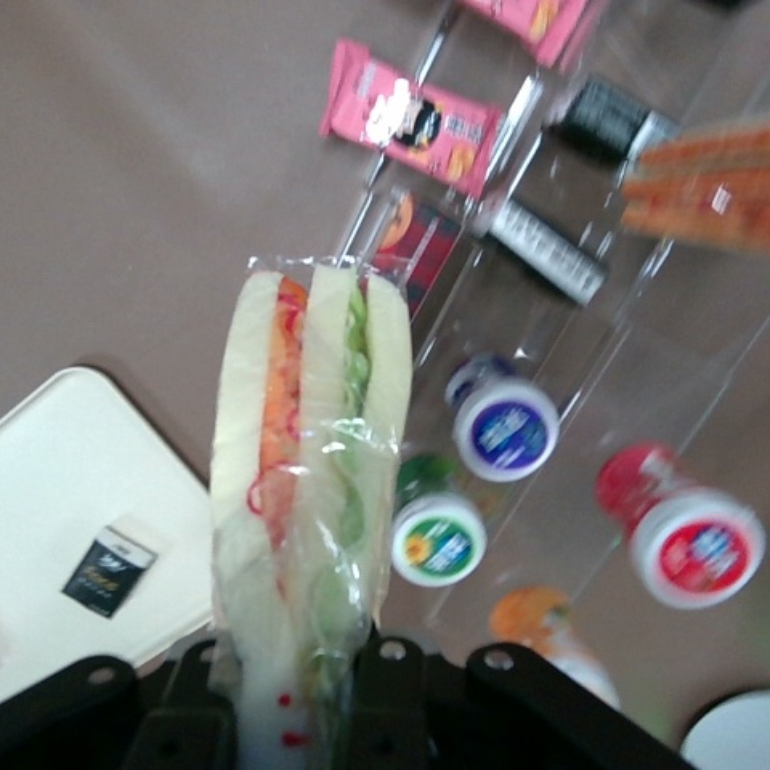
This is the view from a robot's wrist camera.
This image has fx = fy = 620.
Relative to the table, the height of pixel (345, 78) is 0.063 m.
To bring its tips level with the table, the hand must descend 0.363 m.
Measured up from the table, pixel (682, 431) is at 0.000 m.
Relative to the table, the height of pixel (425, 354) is 0.023 m.
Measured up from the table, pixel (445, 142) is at 0.067 m.
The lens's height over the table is 0.493 m.
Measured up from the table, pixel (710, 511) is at 0.228 m.
